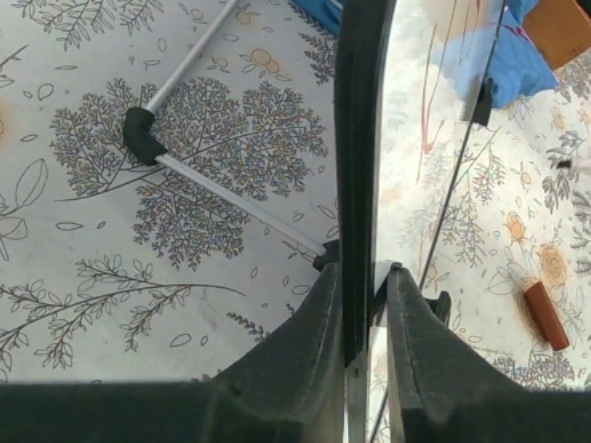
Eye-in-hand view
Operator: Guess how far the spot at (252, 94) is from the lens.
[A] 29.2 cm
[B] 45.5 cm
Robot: [A] 29.2 cm
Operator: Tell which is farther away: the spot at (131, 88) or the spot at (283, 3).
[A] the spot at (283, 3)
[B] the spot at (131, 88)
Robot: [A] the spot at (283, 3)
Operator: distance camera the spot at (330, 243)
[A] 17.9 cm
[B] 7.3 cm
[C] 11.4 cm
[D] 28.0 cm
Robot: [D] 28.0 cm
